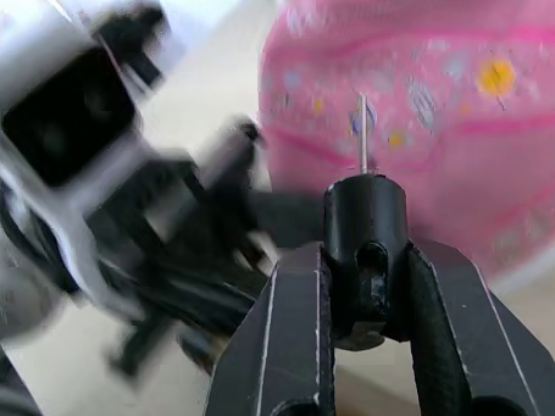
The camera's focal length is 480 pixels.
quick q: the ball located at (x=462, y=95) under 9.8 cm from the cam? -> No
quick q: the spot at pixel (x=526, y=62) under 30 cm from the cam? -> Yes
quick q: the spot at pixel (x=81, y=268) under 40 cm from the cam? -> Yes
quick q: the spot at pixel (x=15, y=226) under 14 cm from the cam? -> No
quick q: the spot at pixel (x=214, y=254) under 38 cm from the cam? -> Yes
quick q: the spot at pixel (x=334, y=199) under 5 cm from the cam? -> No
